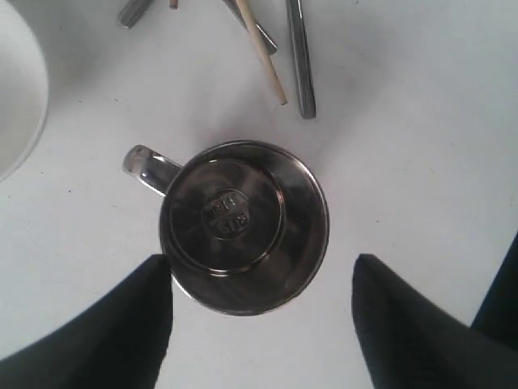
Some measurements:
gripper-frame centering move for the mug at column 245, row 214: 1 cm left, 4 cm down
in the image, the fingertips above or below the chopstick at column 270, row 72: below
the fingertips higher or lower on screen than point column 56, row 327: higher
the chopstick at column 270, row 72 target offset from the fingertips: 1 cm right, 4 cm up, 18 cm forward
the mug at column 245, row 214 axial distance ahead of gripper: 13 cm
